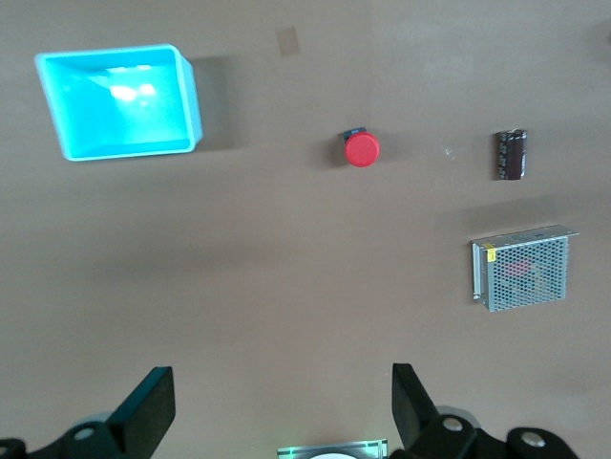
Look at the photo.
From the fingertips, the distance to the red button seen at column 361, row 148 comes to three hundred millimetres.
